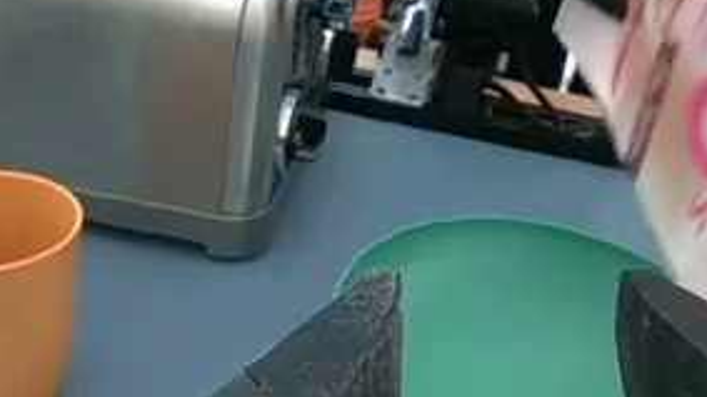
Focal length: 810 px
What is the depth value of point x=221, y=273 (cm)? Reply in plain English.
The z-distance from the camera to point x=221, y=273 is 51.8 cm.
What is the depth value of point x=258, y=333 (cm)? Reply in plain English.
The z-distance from the camera to point x=258, y=333 is 47.4 cm.
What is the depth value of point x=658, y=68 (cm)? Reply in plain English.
The z-distance from the camera to point x=658, y=68 is 31.1 cm.
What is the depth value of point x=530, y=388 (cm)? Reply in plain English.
The z-distance from the camera to point x=530, y=388 is 44.8 cm.
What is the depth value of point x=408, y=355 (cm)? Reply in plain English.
The z-distance from the camera to point x=408, y=355 is 45.4 cm.
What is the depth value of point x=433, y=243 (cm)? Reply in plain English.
The z-distance from the camera to point x=433, y=243 is 52.8 cm.
